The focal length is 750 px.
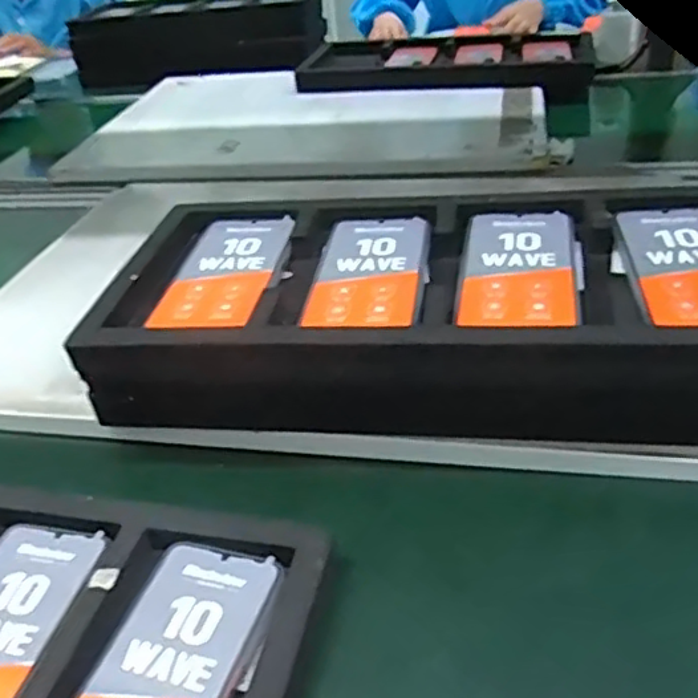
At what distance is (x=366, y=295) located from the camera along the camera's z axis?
1.709ft

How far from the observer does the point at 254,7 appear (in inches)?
57.76

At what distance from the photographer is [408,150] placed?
0.997 m

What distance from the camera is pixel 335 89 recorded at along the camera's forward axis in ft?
4.095

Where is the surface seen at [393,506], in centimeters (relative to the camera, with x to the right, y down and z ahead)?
(3.0, 10.5, 50.1)

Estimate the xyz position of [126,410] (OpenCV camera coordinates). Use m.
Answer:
(-0.162, 0.045, 0.544)

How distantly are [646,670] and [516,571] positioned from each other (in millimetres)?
86

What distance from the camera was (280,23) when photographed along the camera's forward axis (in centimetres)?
147.6

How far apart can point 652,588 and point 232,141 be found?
837 millimetres

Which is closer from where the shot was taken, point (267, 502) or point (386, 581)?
point (386, 581)

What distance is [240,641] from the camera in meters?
0.409

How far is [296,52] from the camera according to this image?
1492mm

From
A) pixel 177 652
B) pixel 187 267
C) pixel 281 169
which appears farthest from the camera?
pixel 281 169

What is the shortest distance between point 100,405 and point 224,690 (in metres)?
0.237

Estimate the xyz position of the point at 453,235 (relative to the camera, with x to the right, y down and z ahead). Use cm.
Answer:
(8.1, -8.8, 58.1)

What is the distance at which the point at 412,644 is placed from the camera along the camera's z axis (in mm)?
421

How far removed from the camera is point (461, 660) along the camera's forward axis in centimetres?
41.4

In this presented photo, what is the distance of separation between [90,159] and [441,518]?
2.862 feet

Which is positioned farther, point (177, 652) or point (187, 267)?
point (187, 267)

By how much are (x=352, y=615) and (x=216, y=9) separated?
4.432 feet

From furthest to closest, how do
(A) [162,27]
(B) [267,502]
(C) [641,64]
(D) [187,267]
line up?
(A) [162,27]
(C) [641,64]
(D) [187,267]
(B) [267,502]

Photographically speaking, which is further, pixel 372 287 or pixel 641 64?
pixel 641 64

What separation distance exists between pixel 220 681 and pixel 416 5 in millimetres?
1579
